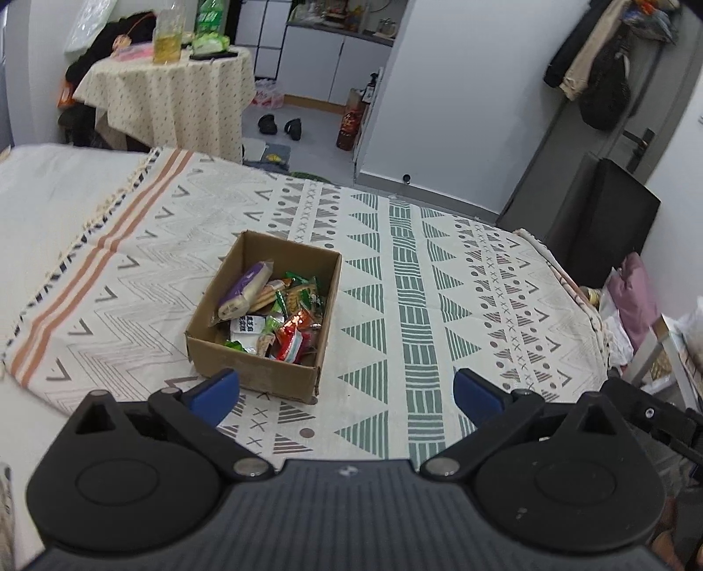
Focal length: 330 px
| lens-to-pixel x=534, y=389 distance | 49.9 centimetres. |
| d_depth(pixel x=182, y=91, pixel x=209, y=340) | 29.1 centimetres. |
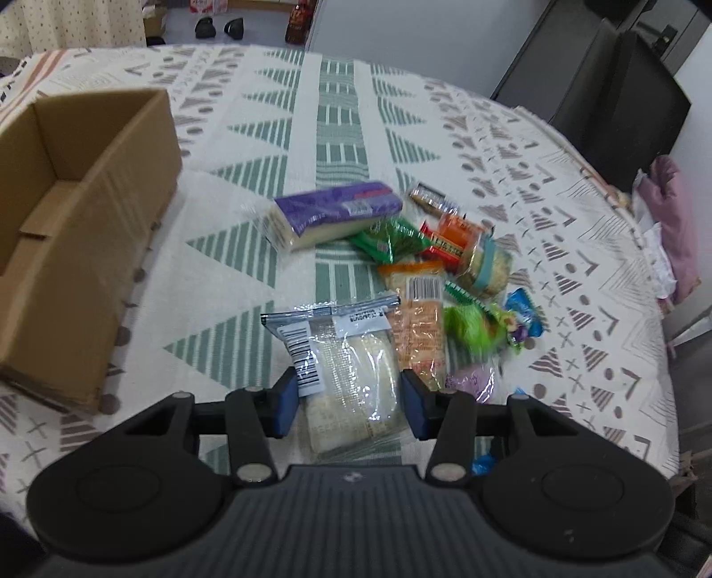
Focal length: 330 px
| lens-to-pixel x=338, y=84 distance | 41.3 centimetres. |
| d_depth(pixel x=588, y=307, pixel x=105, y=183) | 18.8 centimetres. |
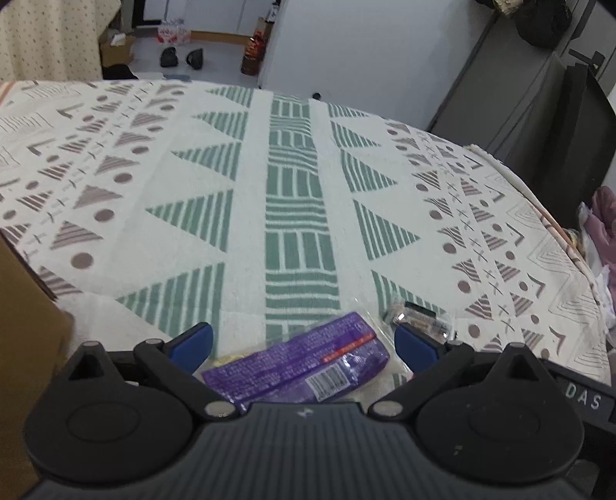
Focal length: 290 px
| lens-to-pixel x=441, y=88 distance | 118.8 centimetres. |
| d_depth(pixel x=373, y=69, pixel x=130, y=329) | 98.2 centimetres. |
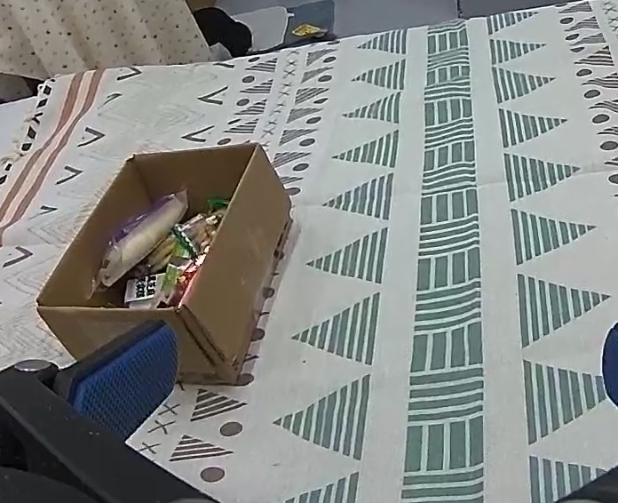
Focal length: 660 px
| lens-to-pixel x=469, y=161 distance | 64.4 centimetres. |
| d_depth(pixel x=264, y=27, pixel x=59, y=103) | 108.2 centimetres. |
